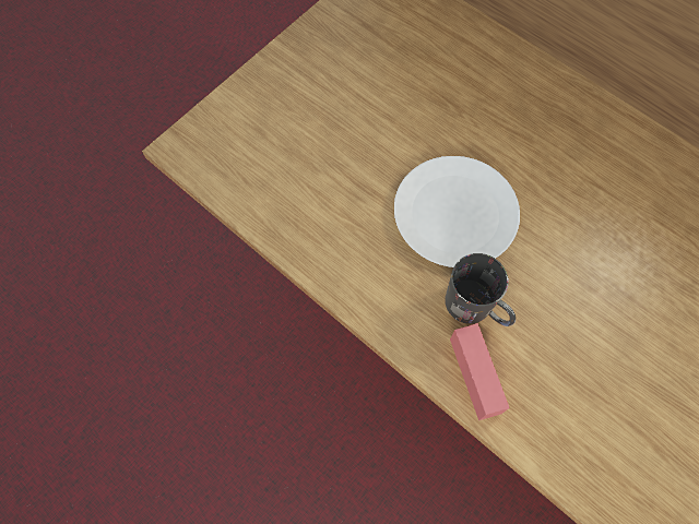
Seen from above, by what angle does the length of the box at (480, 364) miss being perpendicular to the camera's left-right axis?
~15°.
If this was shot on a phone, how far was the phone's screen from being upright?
~67°.
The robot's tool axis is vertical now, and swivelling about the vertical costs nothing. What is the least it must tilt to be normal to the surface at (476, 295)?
~0°.
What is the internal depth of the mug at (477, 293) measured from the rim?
~4 inches.
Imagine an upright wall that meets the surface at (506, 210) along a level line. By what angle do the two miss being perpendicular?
~24°.
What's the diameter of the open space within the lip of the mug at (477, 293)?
~3 inches.
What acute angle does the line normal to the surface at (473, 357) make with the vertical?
~1°.
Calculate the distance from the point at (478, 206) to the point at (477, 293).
~7 inches.
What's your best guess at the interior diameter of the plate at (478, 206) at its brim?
~9 inches.
